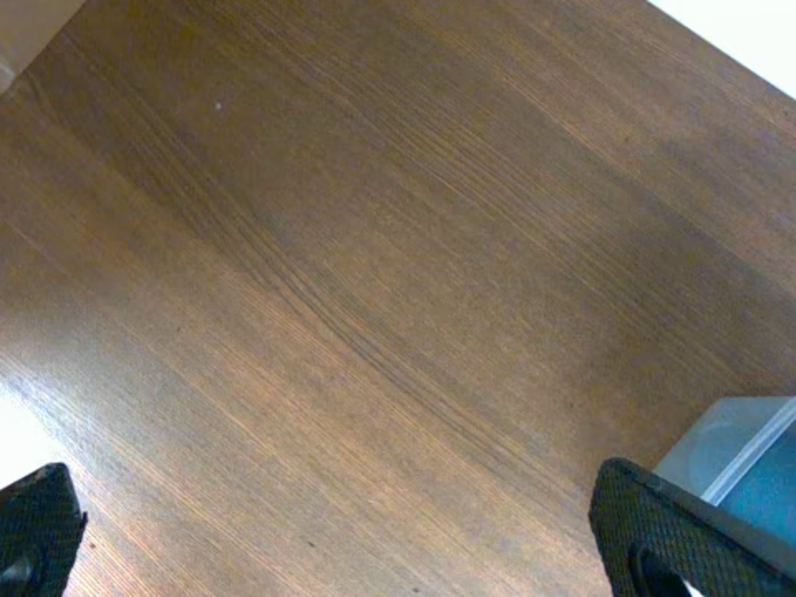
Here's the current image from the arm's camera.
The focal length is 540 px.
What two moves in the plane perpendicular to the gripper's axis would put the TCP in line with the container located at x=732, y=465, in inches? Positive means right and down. [9.0, 6.0]
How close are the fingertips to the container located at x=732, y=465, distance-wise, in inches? 12.6
